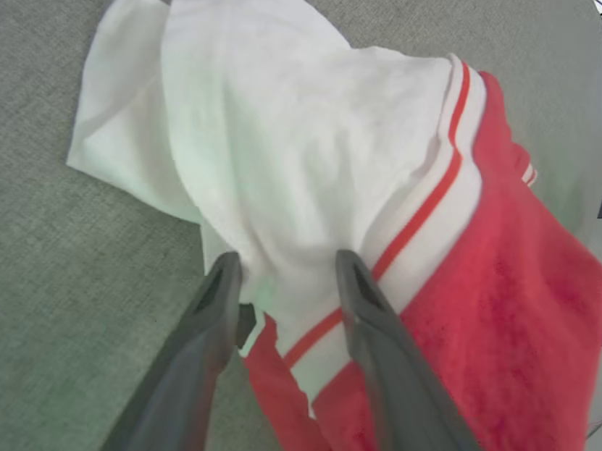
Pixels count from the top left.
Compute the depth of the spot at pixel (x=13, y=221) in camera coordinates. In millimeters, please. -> Looks like 102 millimetres.
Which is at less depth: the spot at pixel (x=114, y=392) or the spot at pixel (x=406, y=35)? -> The spot at pixel (x=114, y=392) sits closer.
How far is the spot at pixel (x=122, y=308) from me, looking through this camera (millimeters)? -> Estimated at 115 millimetres.
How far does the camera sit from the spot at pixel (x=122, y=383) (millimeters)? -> The spot at pixel (x=122, y=383) sits about 113 millimetres away.
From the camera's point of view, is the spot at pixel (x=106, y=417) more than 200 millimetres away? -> No.
